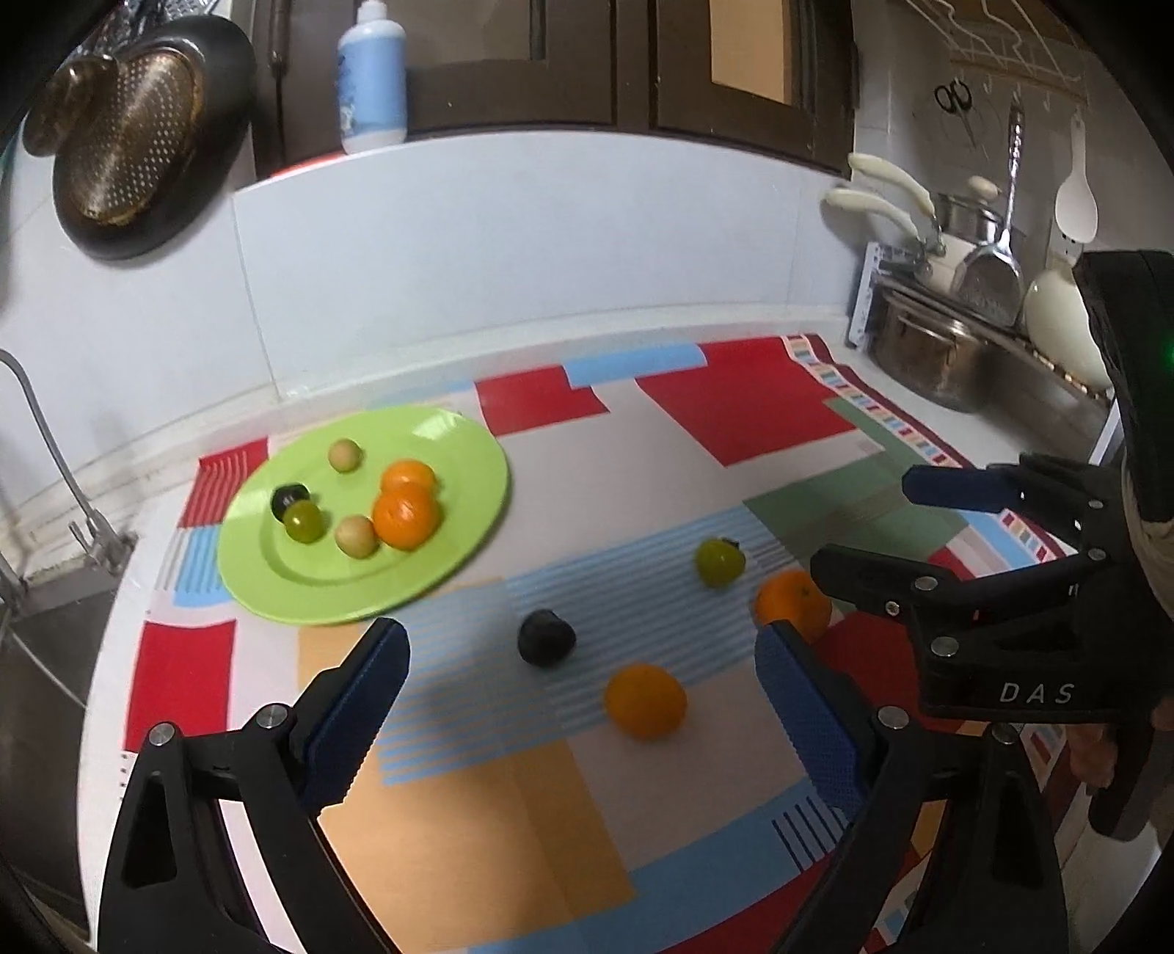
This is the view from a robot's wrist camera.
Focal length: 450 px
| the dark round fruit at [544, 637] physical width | 1.0 inches |
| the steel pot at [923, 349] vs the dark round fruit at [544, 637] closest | the dark round fruit |
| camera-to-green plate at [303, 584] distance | 9.0 inches |
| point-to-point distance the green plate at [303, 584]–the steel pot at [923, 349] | 25.9 inches |
